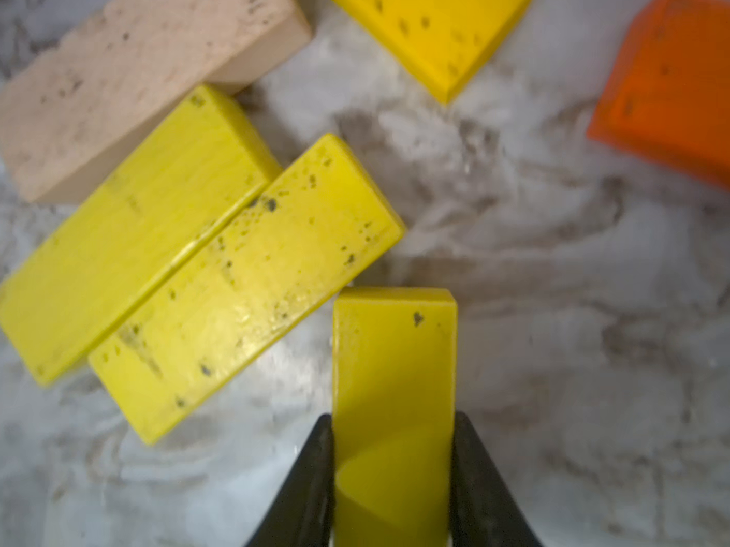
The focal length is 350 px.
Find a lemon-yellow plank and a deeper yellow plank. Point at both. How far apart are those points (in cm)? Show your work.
Lemon-yellow plank: at (395, 325), depth ≈ 7.7 cm
Deeper yellow plank: at (202, 166), depth ≈ 8.6 cm
Difference across the image ≈ 5.9 cm
Depth difference = 8.6 - 7.7 = 0.9 cm
Total distance = √(difference across the image² + depth difference²) = √(5.9² + 0.9²) = 6.0 cm
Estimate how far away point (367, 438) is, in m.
0.079
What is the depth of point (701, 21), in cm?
7.1
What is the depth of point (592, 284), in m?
0.089
